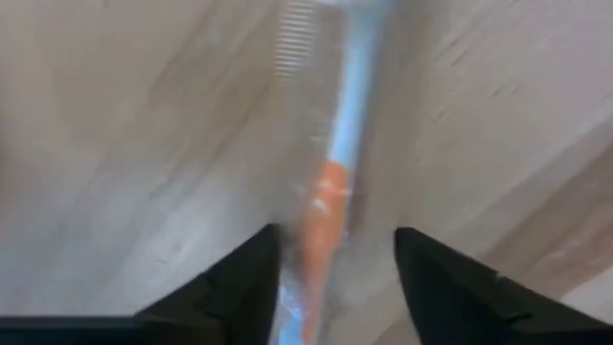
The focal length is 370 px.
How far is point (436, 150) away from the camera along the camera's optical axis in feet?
0.260

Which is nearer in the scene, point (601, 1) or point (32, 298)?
point (601, 1)

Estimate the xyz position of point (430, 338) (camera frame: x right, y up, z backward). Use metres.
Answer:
(0.029, -0.039, -0.084)

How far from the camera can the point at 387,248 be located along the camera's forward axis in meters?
0.091

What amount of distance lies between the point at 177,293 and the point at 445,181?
0.061 m

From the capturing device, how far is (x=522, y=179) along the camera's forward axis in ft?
0.272

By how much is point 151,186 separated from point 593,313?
0.408 ft

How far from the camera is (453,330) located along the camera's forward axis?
7.3cm

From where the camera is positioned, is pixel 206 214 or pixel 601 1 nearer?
pixel 601 1

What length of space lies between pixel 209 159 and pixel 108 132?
2.2cm

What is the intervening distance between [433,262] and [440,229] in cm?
1.1

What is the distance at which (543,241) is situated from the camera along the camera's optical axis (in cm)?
9.1

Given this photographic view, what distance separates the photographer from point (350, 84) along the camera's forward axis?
72 mm

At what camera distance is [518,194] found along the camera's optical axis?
8.5 centimetres

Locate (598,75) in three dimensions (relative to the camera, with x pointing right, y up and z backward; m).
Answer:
(0.057, 0.019, -0.072)

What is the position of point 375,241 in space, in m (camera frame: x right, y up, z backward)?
(0.017, -0.017, -0.090)

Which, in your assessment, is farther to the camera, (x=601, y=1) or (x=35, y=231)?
(x=35, y=231)

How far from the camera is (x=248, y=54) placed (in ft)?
0.231

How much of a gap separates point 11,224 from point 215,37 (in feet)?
0.235

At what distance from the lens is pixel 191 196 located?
0.279 feet
